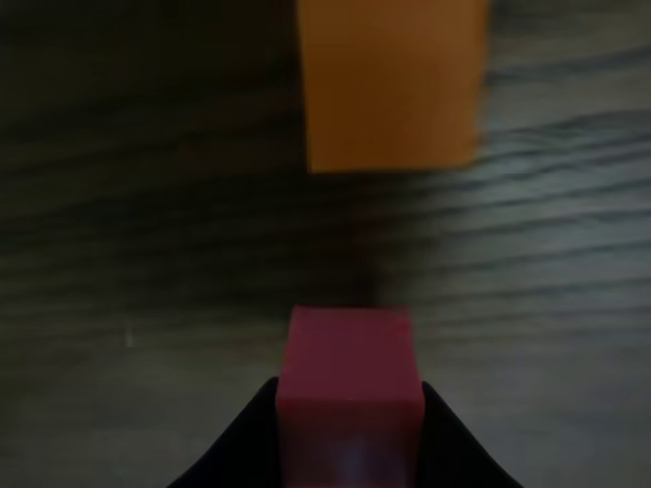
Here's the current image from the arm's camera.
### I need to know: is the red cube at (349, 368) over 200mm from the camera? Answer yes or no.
no

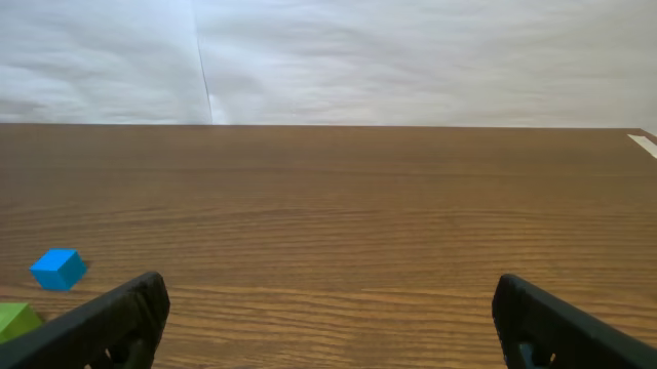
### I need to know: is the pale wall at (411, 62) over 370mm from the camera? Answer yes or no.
yes

